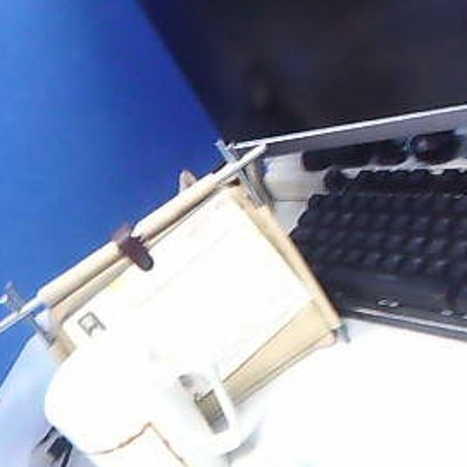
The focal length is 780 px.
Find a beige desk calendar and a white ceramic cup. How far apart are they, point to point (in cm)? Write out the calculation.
Beige desk calendar: pixel (230, 292), depth ≈ 60.0 cm
White ceramic cup: pixel (118, 398), depth ≈ 49.9 cm
Gap across the image ≈ 9.5 cm
Depth gap = 60.0 − 49.9 = 10.1 cm
Total distance = √(gap across the image² + depth gap²) = √(9.5² + 10.1²) = 13.9 cm
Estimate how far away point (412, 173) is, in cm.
64.5
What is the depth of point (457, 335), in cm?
53.2
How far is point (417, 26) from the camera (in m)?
0.471
